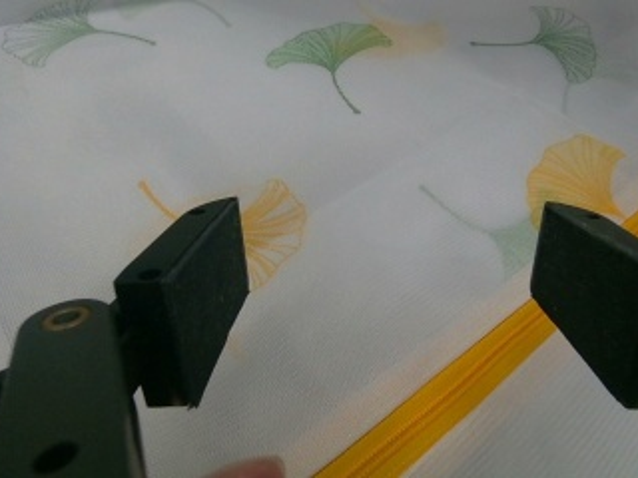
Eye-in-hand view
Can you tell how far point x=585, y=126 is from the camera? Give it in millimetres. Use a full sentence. Point x=585, y=126 appears at a camera distance of 167 mm.
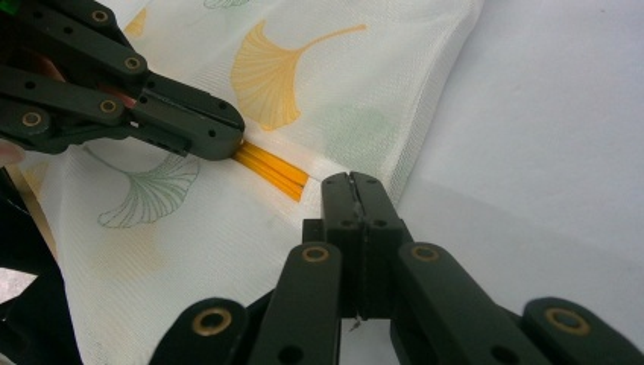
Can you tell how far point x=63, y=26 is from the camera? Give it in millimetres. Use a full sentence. Point x=63, y=26 appears at a camera distance of 118 mm.
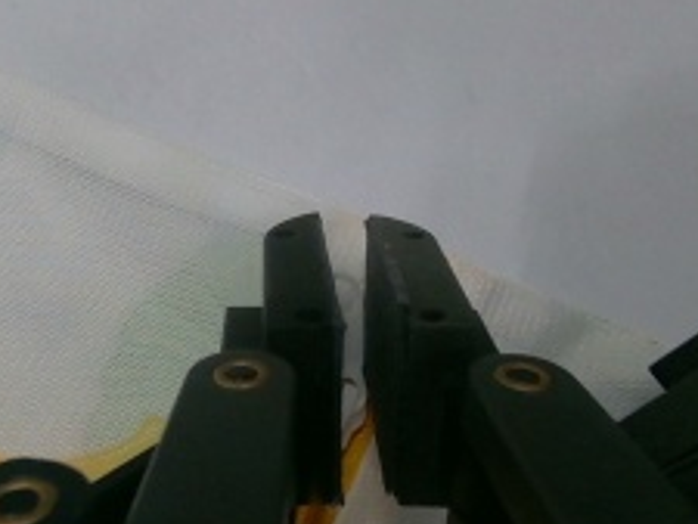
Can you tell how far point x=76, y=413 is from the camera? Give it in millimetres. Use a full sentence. Point x=76, y=413 appears at a camera distance of 103 mm.
